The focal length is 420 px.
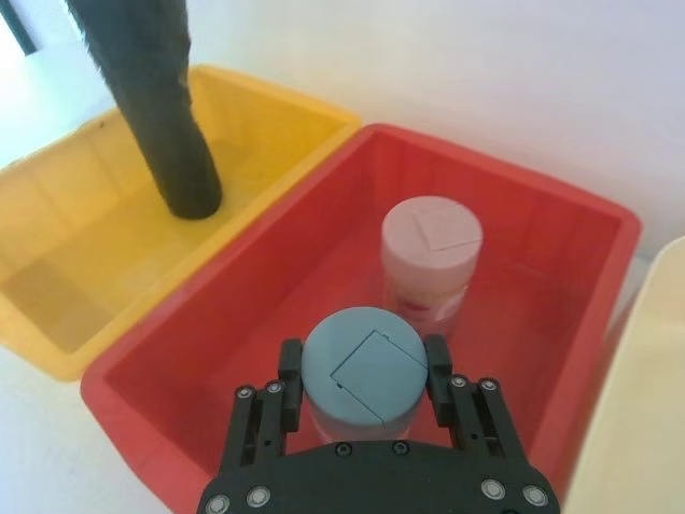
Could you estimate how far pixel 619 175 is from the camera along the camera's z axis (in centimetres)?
29.9

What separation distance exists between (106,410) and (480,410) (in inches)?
6.40

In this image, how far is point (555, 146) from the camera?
0.315m

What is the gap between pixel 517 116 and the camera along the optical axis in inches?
12.55

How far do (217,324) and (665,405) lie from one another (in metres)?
0.260

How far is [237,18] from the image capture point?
0.416m

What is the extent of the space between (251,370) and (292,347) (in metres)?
0.136

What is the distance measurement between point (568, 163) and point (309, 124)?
209mm

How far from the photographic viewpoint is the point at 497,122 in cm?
33.1

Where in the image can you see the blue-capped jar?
[363, 365]

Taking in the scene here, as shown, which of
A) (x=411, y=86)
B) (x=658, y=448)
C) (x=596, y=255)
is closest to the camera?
(x=658, y=448)

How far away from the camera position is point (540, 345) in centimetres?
28.1

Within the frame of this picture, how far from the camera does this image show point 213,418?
0.263m

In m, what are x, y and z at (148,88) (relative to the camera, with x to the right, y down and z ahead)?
(-0.128, -0.110, 0.277)

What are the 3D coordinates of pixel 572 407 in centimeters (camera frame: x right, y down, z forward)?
(10.5, 6.9, 19.2)

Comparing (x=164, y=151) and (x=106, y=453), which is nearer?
(x=106, y=453)

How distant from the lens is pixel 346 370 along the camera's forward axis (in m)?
0.152

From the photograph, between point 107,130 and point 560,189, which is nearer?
point 560,189
